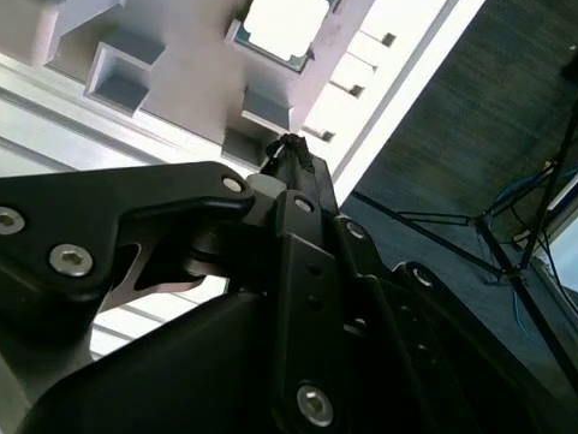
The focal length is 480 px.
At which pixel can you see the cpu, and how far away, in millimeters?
[285,15], 284 millimeters

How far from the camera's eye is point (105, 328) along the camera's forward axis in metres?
0.46

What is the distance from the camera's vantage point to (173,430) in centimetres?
6.1

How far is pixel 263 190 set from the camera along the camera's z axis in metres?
0.13

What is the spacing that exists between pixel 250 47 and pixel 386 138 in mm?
122

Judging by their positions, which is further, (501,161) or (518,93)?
(501,161)

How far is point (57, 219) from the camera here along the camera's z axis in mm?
80

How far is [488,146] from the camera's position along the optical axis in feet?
4.17

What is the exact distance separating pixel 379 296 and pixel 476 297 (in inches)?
62.44

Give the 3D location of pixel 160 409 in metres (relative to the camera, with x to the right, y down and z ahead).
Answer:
(-0.017, 0.025, 0.063)

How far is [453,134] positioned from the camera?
1.25 meters

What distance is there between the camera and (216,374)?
0.235 ft

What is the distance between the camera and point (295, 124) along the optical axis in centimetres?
34.1

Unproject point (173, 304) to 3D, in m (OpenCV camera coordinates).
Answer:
(-0.109, 0.083, 0.448)

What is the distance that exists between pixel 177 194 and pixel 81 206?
0.072 ft

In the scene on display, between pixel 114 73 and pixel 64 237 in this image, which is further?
pixel 114 73

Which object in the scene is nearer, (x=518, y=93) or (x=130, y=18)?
(x=130, y=18)
